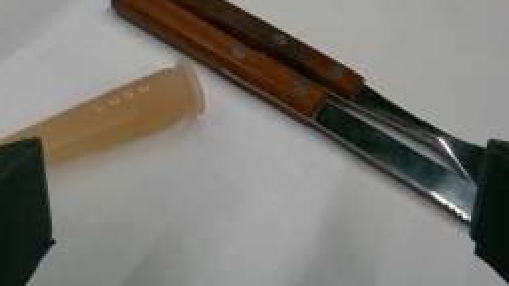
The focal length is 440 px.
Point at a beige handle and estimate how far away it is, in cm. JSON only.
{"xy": [147, 103], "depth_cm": 14.6}
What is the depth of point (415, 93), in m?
0.182
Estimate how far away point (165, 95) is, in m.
0.149
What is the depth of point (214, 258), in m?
0.130
